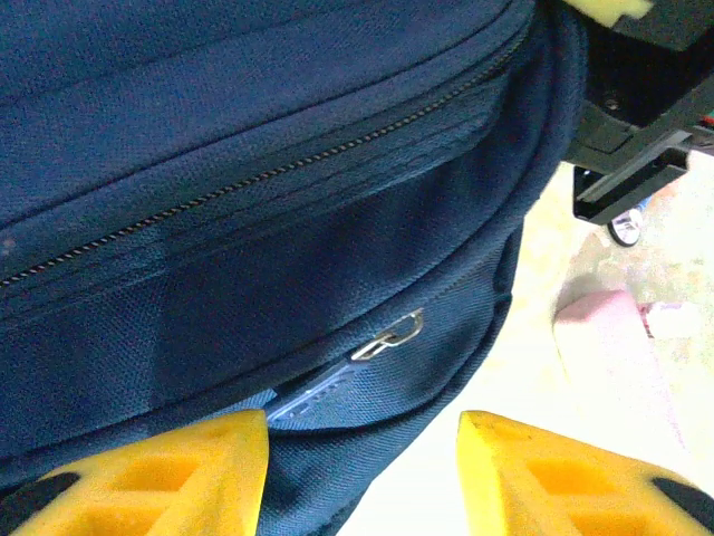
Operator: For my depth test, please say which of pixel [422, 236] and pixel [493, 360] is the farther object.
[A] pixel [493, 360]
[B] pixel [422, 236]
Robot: A
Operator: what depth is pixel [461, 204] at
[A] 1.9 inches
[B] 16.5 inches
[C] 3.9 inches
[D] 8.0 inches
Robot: C
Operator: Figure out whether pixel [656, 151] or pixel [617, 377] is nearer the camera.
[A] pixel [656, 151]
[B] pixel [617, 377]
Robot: A
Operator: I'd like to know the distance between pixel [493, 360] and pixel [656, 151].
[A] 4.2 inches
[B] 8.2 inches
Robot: B
